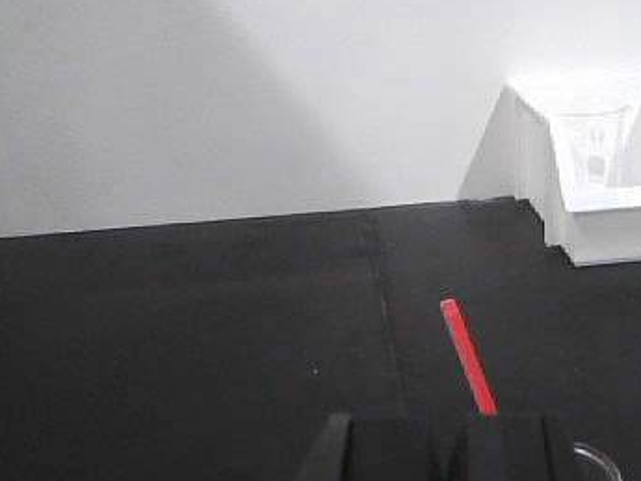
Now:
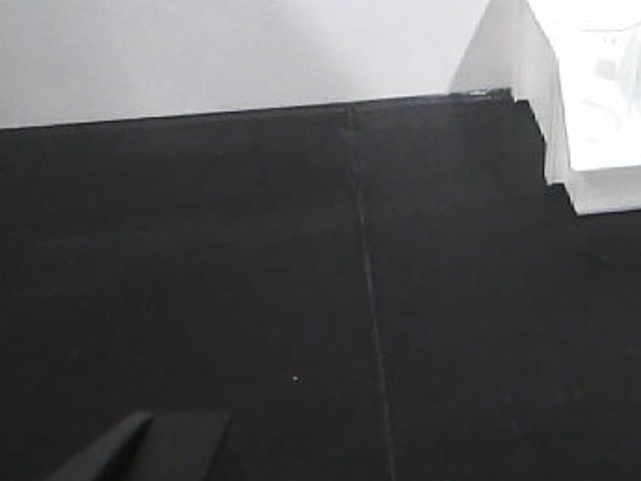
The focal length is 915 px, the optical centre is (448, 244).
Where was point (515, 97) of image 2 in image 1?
[517, 197]
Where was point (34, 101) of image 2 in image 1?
[86, 206]
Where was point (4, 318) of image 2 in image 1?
[48, 345]
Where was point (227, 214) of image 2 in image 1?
[255, 276]
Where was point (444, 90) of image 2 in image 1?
[454, 197]
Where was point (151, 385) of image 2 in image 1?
[181, 381]
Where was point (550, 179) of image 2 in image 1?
[550, 242]
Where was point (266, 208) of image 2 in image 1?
[290, 272]
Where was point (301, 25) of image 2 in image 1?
[326, 136]
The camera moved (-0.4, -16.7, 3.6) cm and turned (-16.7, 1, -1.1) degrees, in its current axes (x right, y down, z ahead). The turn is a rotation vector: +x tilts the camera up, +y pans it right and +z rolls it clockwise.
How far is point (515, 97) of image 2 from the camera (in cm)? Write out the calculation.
Match in image 1: (517, 197)
Lens distortion: small
Without the rotation = (517, 197) rotated by (16.7, -1, 1.1) degrees = (508, -81)
Disparity in y = -81 - 97 = -178 px
Pixels from centre = -81 - 244 = -325 px
Depth = (focal length · move down - pixels from centre · move ahead) / disparity = (915 · (-16.7) - (-325) · 3.6) / (-178) = (-15280.5 - (-1170)) / (-178) = -14110.5 / (-178) = 79.3 cm
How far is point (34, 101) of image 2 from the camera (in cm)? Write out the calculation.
Match in image 1: (86, 206)
Lens distortion: small
Without the rotation = (86, 206) rotated by (16.7, -1, 1.1) degrees = (49, -82)
Disparity in y = -82 - 101 = -183 px
Pixels from centre = -82 - 244 = -326 px
Depth = (focal length · move down - pixels from centre · move ahead) / disparity = (915 · (-16.7) - (-326) · 3.6) / (-183) = (-15280.5 - (-1173.6)) / (-183) = -14106.9 / (-183) = 77.1 cm
